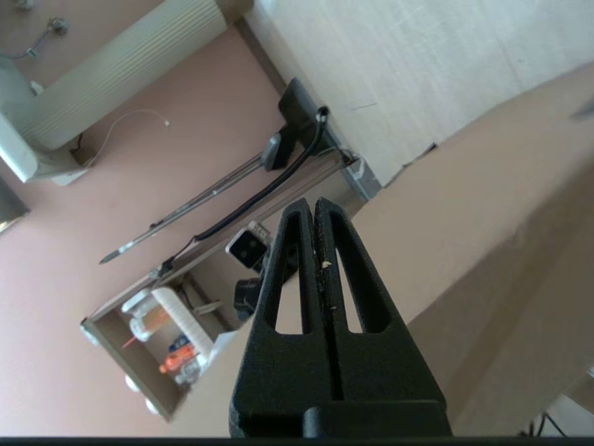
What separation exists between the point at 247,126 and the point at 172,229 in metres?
0.486

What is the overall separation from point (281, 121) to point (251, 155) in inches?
6.78

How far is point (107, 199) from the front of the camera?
1.466 meters

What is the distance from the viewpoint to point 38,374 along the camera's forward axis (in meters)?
1.529

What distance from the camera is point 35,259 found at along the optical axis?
1.468 metres

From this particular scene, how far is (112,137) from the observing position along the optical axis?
1.438 metres

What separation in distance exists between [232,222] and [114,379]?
2.654ft

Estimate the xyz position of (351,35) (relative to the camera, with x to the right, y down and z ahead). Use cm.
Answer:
(9.4, -32.7, 69.7)

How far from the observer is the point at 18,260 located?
4.797 feet

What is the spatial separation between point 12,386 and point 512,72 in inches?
76.11

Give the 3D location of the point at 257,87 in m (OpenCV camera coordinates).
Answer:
(-0.151, -0.507, 1.481)

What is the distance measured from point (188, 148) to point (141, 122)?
0.634ft

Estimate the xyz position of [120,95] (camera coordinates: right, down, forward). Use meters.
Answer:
(-0.549, -0.397, 1.209)

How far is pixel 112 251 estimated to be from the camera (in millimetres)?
1494

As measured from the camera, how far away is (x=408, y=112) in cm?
68.3

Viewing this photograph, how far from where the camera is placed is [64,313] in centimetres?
150.6

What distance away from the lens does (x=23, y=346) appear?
150.8cm

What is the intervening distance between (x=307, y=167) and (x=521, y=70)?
1062mm
